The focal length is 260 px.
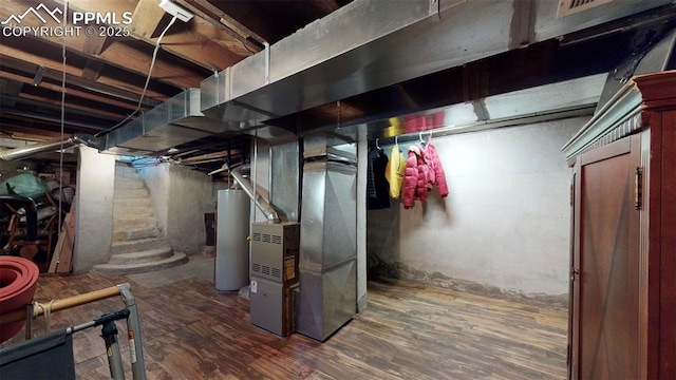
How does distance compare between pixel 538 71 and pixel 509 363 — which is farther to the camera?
pixel 509 363

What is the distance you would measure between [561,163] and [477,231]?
3.96 ft

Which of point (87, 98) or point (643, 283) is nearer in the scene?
point (643, 283)

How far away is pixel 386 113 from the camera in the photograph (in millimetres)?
2059

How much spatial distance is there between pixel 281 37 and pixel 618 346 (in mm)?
2083

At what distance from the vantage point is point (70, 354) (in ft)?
2.72

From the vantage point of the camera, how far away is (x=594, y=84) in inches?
53.1

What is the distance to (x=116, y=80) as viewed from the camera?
221cm

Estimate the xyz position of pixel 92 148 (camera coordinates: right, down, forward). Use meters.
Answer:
(-3.95, -0.67, 4.21)

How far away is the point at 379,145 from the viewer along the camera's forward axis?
4070mm

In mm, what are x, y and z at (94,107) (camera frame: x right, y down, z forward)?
(-2735, -932, 2939)

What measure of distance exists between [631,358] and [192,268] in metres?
5.49

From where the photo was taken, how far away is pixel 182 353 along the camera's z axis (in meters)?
2.21

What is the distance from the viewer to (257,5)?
1470 mm

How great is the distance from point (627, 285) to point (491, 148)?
9.92ft

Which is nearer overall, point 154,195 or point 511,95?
point 511,95

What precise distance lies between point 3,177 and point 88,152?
153 cm

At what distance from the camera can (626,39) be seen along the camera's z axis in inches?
47.1

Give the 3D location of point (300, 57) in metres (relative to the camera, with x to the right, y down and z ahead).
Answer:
(-0.20, -0.70, 1.37)

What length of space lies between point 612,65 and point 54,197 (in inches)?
303

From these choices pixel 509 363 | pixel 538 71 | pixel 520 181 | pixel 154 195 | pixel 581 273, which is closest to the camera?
pixel 581 273

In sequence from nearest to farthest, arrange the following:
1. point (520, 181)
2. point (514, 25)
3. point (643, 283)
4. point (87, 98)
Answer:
point (643, 283)
point (514, 25)
point (87, 98)
point (520, 181)

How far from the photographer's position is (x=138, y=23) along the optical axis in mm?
1420
